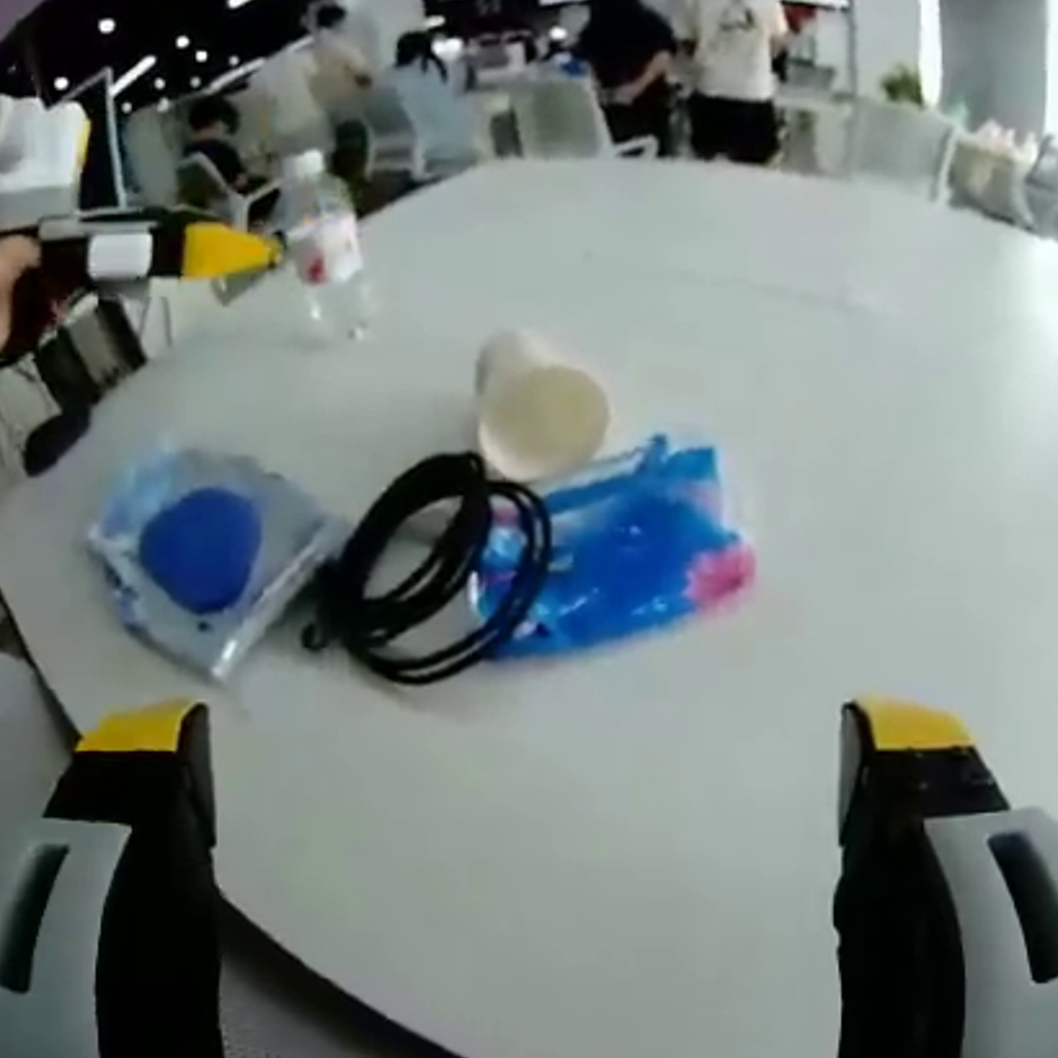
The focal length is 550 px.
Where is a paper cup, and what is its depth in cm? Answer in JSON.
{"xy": [543, 406], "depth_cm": 28.1}
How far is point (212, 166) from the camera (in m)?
2.081
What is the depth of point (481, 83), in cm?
280.2
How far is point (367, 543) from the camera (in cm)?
26.3
